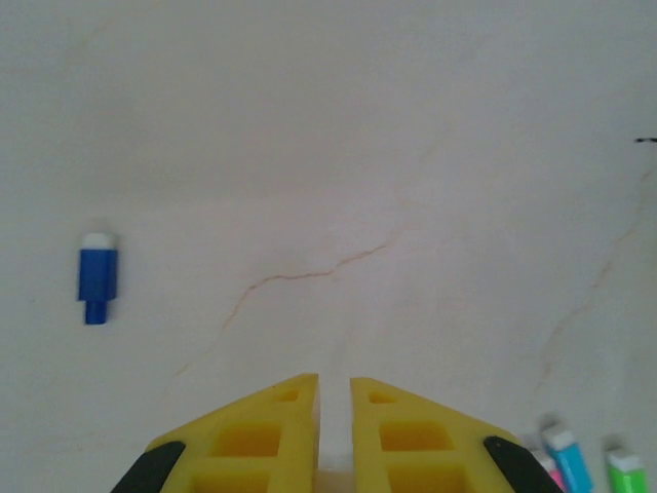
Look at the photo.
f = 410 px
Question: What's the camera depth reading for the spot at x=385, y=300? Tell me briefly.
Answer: 0.201 m or so.

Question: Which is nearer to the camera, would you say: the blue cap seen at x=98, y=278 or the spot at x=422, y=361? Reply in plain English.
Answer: The blue cap seen at x=98, y=278, by the look of it.

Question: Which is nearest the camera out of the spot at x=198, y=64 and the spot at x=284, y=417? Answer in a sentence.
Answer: The spot at x=284, y=417 is nearer the lens.

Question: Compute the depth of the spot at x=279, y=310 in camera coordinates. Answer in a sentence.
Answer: The camera is 0.194 m from the spot at x=279, y=310.

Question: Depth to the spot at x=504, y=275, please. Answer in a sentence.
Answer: The camera is 0.210 m from the spot at x=504, y=275.

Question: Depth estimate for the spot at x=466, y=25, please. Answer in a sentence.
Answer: It's 0.214 m away.

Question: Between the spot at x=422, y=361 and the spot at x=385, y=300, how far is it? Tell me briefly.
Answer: ~0.036 m

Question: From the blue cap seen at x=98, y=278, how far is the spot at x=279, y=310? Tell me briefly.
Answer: 0.081 m

